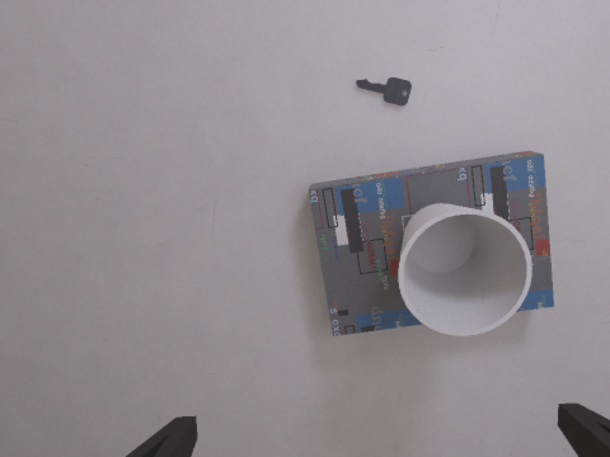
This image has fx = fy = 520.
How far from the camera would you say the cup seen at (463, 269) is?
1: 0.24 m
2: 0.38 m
2
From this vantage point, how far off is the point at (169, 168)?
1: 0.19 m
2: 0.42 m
2
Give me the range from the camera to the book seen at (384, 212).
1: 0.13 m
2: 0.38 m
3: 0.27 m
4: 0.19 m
2
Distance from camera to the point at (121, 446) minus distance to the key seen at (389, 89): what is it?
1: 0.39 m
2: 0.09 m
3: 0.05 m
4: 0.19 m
2
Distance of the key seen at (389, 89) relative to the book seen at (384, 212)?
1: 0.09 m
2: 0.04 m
1
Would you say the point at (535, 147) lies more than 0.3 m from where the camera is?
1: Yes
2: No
1
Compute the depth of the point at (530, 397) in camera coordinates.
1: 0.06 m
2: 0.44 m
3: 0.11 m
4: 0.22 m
2
